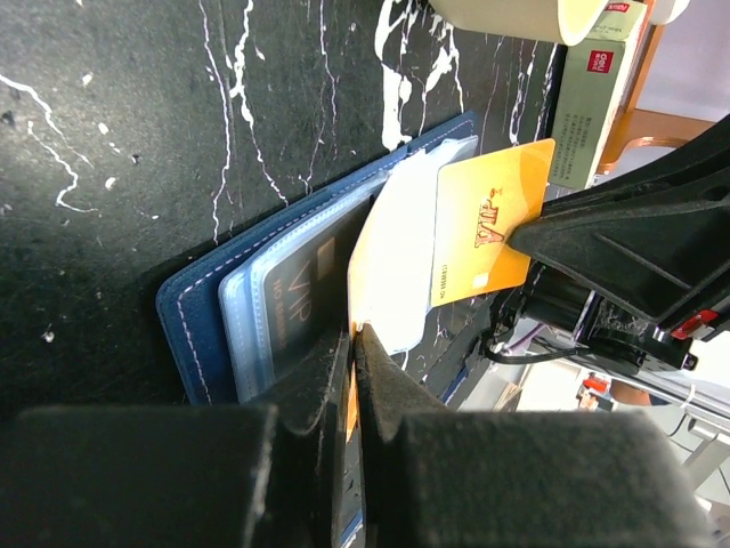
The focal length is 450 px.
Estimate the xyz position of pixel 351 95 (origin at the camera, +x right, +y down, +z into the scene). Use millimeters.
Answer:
(-1, -51, 124)

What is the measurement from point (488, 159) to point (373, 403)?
0.447 feet

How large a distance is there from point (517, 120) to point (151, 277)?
9.11 inches

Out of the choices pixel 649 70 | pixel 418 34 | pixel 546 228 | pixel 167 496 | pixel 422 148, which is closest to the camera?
pixel 167 496

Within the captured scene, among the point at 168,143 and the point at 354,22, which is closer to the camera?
the point at 168,143

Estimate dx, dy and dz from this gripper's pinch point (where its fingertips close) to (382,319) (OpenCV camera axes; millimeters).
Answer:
(12, -3, 24)

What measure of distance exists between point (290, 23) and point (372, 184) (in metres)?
0.05

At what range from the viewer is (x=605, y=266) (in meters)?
0.21

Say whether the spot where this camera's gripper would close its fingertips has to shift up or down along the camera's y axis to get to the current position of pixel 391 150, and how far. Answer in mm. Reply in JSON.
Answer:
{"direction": "up", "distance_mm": 62}

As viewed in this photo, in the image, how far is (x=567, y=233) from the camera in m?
0.21

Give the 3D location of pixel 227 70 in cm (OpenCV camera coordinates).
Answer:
(-2.6, -4.1, 8.9)

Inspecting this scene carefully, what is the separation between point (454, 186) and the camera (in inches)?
7.41

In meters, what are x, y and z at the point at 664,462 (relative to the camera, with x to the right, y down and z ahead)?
(0.022, 0.013, 0.032)

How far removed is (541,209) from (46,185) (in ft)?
0.66

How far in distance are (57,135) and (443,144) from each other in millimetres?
136

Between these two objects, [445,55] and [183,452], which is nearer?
[183,452]

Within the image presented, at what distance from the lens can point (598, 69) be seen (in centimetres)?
27.4

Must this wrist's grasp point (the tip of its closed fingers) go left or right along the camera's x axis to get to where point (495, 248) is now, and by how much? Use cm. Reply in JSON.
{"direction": "right", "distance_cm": 6.9}

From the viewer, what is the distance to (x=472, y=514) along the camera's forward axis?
0.03 metres

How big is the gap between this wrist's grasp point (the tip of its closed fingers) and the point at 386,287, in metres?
0.03

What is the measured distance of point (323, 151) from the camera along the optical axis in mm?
123

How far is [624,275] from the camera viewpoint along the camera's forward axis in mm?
214

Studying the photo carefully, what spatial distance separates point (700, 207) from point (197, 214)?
0.19 m

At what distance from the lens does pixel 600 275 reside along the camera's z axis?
21.7cm

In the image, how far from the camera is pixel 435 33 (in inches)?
5.84

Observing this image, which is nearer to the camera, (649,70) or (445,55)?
(445,55)

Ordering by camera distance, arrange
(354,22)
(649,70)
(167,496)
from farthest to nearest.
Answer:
(649,70), (354,22), (167,496)
